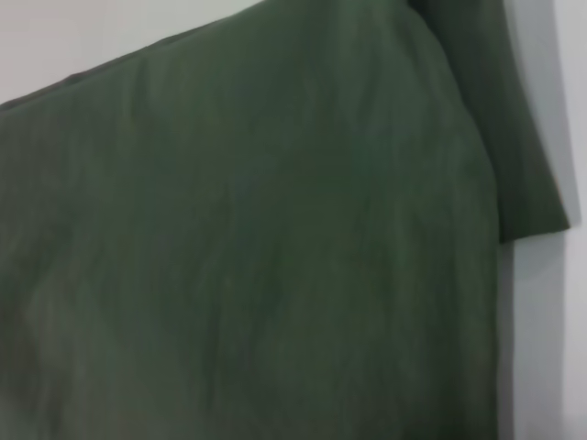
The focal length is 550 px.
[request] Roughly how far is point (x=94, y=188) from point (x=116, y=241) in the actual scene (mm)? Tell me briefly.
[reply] Point (x=94, y=188) and point (x=116, y=241) sit about 42 mm from each other.
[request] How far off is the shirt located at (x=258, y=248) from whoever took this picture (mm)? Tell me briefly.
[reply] The estimated depth of the shirt located at (x=258, y=248) from the camera is 262 mm.
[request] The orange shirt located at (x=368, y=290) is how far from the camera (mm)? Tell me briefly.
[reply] No orange shirt in view, so I can't say.
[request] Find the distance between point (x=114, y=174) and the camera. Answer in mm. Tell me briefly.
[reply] The range from the camera to point (x=114, y=174) is 326 mm.
